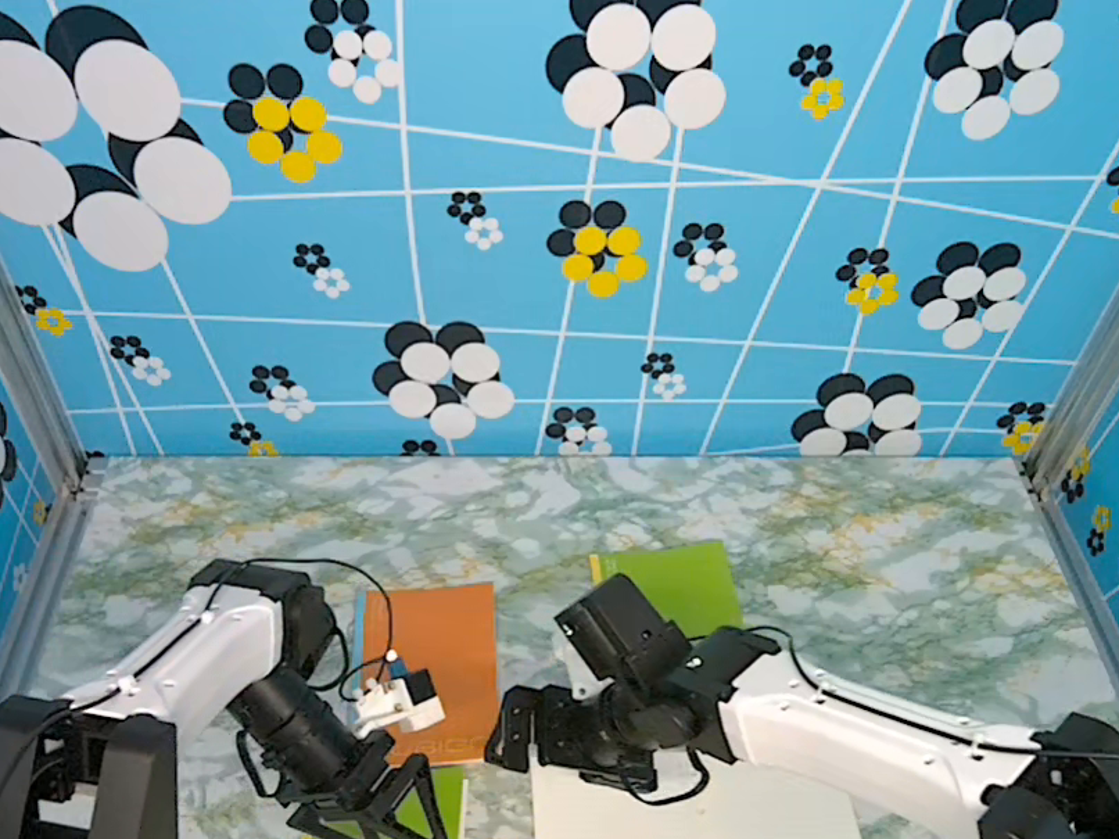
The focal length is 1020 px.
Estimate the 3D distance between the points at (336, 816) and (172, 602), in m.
0.449
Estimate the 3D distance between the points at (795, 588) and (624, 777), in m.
0.433
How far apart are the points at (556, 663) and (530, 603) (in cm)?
8.0
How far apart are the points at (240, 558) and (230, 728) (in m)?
0.218
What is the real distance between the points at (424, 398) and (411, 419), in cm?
4.2
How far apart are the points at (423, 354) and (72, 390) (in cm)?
41.2
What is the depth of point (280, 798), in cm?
79.9
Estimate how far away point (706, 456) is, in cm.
125.4
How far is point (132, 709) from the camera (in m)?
0.529
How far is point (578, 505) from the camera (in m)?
1.198
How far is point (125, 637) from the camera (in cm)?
108.1
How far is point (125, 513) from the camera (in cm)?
118.8
